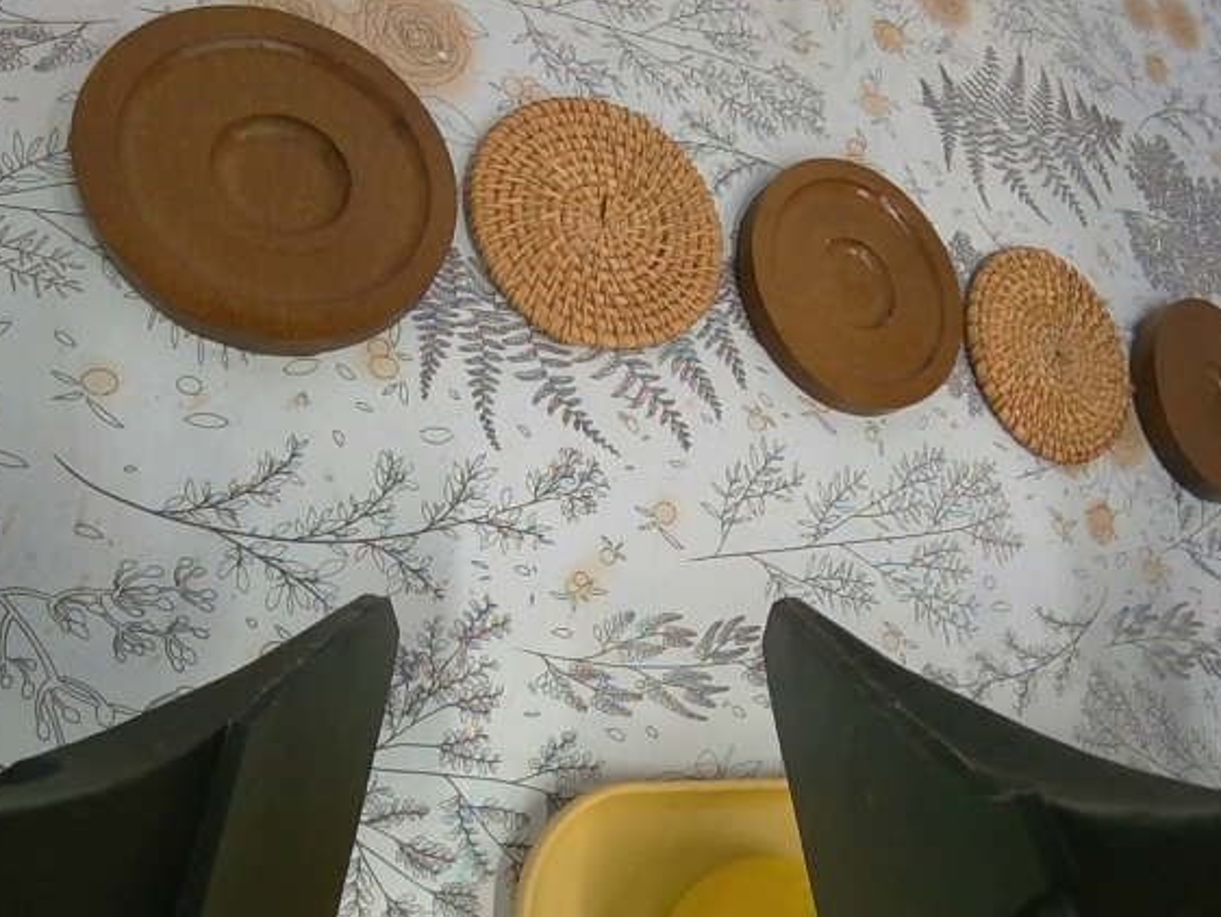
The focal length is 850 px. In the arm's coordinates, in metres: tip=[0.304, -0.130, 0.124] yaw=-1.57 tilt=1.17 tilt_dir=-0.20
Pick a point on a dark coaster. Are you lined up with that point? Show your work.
Dark coaster: at (268, 185)
Spot straight below the gripper: (420, 660)
Gap right in the image ≈ -0.056 m
Gap up in the image ≈ 0.138 m
Image right, in the arm's axes = (cos(yaw), sin(yaw)) = (cos(-1.57), sin(-1.57)) = (0.001, -1.000)
Image up, in the arm's axes = (-sin(yaw), cos(yaw)) = (1.000, 0.001)
Move = gap right × image right + gap up × image up = -0.056 × (0.001, -1.000) + 0.138 × (1.000, 0.001) = (0.138, 0.056) m
New position = tip + move = (0.304, -0.130) + (0.138, 0.056) = (0.442, -0.074) m
Length of the move = √(0.138² + 0.056²) = 0.149 m
Lined up (within 0.02 m)? 0.149 ≥ 0.02, so no
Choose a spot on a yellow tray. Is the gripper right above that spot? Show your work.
Yellow tray: at (615, 863)
Spot straight below the gripper: (420, 660)
Gap right in the image ≈ 0.063 m
Gap up in the image ≈ -0.060 m
Image right, in the arm's axes = (cos(yaw), sin(yaw)) = (cos(-1.57), sin(-1.57)) = (0.001, -1.000)
Image up, in the arm's axes = (-sin(yaw), cos(yaw)) = (1.000, 0.001)
Move = gap right × image right + gap up × image up = 0.063 × (0.001, -1.000) + (-0.060) × (1.000, 0.001) = (-0.060, -0.063) m
New position = tip + move = (0.304, -0.130) + (-0.060, -0.063) = (0.244, -0.193) m
Length of the move = √((-0.060)² + (-0.063)²) = 0.087 m
Lined up (within 0.02 m)? 0.087 ≥ 0.02, so no
